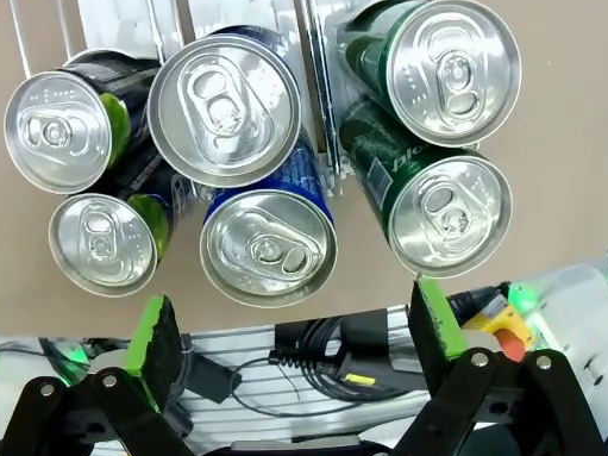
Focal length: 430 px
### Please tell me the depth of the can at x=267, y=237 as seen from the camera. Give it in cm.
16cm

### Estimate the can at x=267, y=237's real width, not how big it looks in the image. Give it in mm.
49mm

